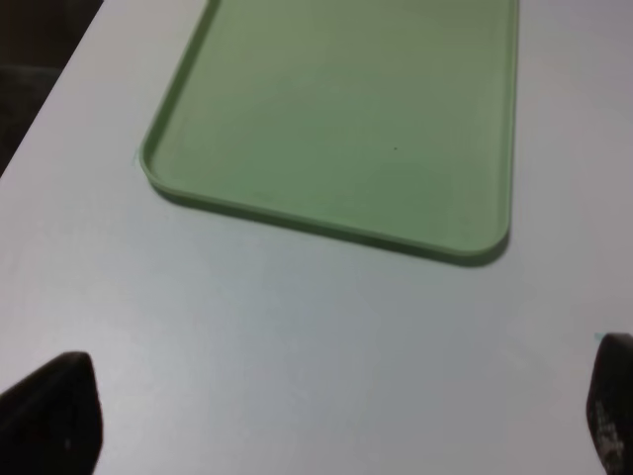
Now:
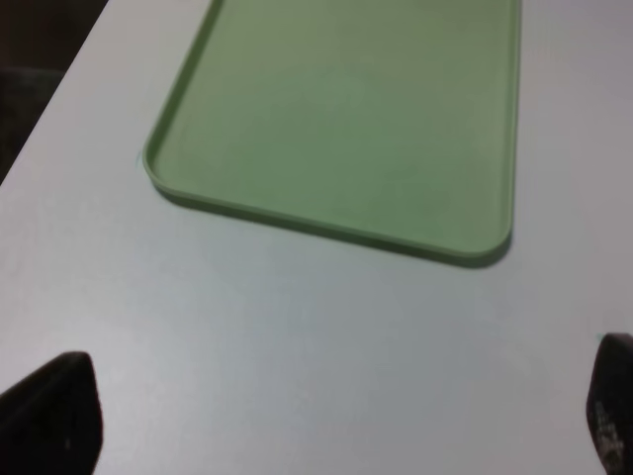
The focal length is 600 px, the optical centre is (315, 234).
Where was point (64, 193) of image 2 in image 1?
[61, 192]
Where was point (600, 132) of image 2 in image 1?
[599, 130]
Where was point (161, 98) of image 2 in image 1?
[159, 96]
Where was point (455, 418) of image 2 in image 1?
[453, 417]
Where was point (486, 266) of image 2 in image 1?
[484, 265]
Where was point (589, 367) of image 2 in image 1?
[588, 366]
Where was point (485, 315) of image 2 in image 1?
[483, 313]
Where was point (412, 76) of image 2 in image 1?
[411, 74]
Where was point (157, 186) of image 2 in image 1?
[154, 184]
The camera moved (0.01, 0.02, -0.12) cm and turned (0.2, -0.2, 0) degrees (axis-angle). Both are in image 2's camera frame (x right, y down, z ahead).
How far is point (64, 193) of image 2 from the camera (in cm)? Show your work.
Same point in image 1: (61, 192)
Lens distortion: small
Without the rotation = (61, 192) rotated by (-0.2, 0.2, 0) degrees = (64, 194)
Shift in y = 194 − 193 = 1 px, too small to triangulate
Depth ≈ 41.4 cm
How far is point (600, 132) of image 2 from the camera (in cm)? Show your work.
Same point in image 1: (599, 130)
Lens distortion: small
Without the rotation = (599, 130) rotated by (-0.2, 0.2, 0) degrees = (601, 132)
Shift in x = 601 − 600 = 1 px, too small to triangulate
Depth ≈ 46.5 cm
